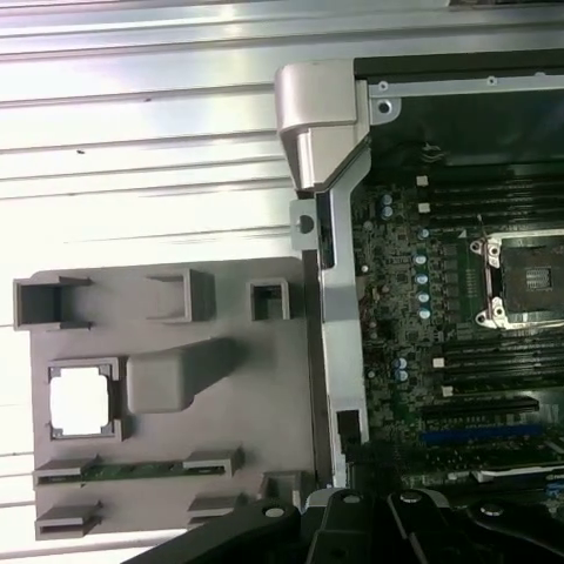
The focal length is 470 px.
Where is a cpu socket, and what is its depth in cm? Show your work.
Position in the image: (542, 273)
Edge pixels: (535, 232), (543, 325)
Size in pixels = sqrt((543 - 535)^2 + (325 - 232)^2) = 93 px
Real size: about 7.2 cm
Depth = focal length * real size / size in pixels = 470 * 7.2 / 93 = 36.4 cm
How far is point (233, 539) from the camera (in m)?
0.094
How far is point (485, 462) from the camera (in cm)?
29.6
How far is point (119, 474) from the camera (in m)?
0.346
